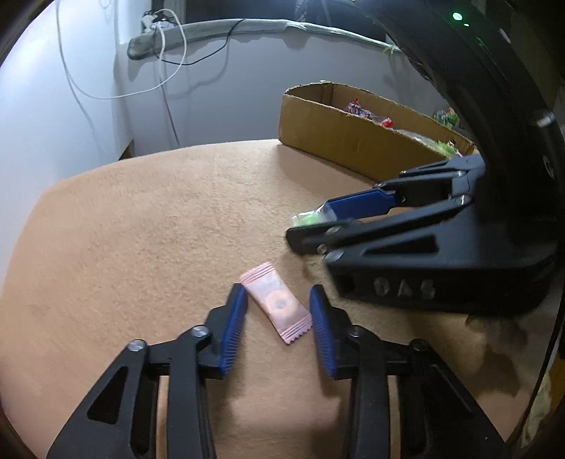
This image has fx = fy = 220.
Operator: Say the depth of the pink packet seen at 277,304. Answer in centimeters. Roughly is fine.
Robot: 12 centimeters
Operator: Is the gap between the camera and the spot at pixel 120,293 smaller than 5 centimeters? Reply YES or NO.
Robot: NO
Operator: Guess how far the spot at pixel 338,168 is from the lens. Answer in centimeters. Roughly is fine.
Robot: 21 centimeters
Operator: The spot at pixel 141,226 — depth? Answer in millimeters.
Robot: 148 millimeters
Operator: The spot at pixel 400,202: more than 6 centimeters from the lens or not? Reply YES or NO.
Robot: YES
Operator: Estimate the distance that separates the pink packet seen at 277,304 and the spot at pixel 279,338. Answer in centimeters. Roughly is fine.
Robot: 2 centimeters
